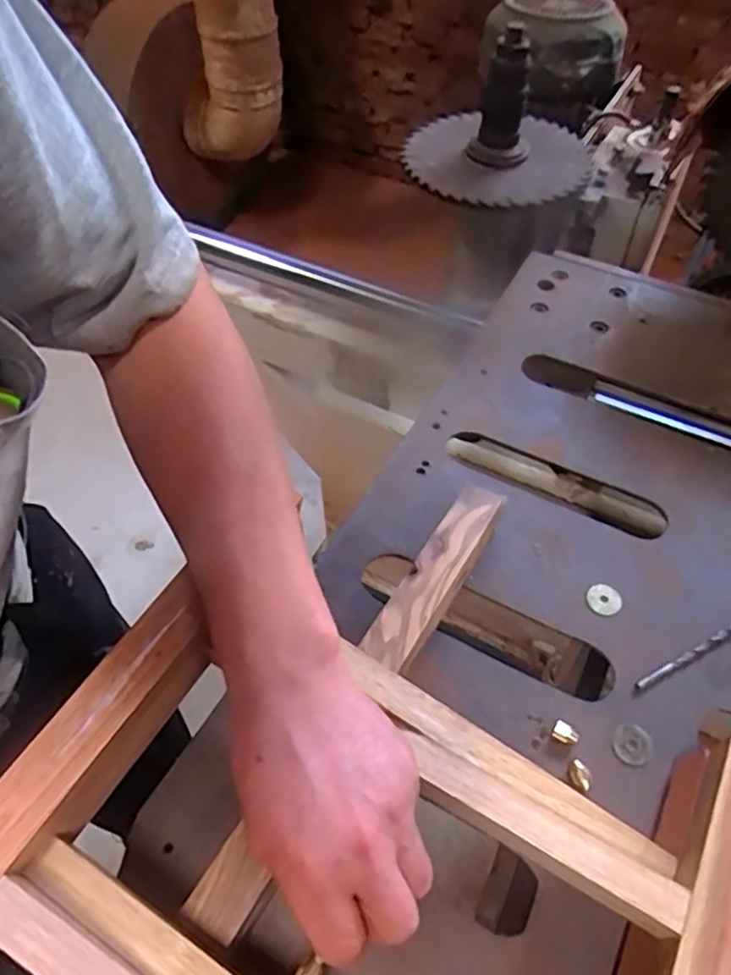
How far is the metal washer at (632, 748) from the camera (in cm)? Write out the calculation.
Opposite edges: (631, 723), (631, 767)
Actual span ≈ 2.8 cm
Apparent span = 767 − 723 = 44 px
Focal length ≈ 660 px
Depth = focal length × actual span ÷ apparent span = 660 × 2.8 ÷ 44 = 42.0 cm
